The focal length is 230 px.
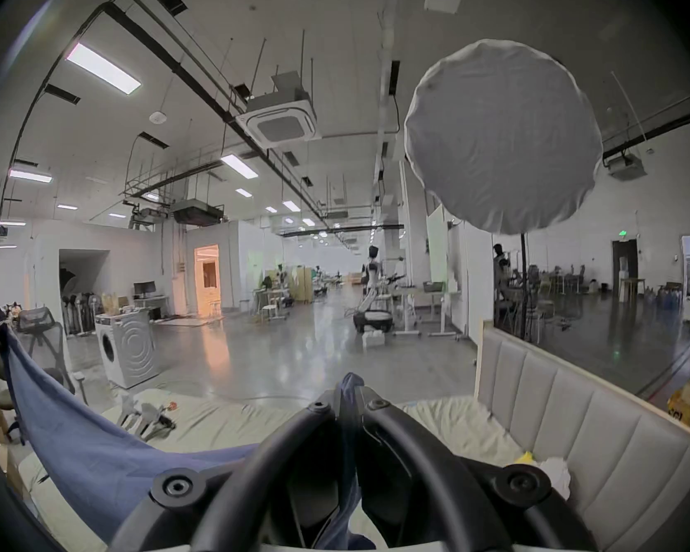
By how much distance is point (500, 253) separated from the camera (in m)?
4.235

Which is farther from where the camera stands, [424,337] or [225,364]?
[424,337]

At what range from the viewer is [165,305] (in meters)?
6.059

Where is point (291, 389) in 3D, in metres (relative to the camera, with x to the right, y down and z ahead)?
(-0.557, 1.152, 2.169)

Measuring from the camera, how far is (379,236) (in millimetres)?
7301

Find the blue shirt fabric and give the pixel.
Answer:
(96, 448)

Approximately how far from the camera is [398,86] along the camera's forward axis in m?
3.954

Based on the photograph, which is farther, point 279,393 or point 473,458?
point 279,393

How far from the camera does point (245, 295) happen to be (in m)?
6.765

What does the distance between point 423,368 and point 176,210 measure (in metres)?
7.177

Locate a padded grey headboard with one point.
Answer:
[576,414]

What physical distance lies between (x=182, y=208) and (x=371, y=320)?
5.957 m

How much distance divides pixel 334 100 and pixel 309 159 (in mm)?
2793

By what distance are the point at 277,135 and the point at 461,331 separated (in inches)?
167.26

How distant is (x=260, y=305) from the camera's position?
6361 millimetres

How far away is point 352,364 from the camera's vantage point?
2788 millimetres

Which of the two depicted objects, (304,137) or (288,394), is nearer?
(288,394)

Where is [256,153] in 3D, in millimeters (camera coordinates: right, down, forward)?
(-1772, -2469, 4103)

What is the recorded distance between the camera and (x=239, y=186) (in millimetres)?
7227
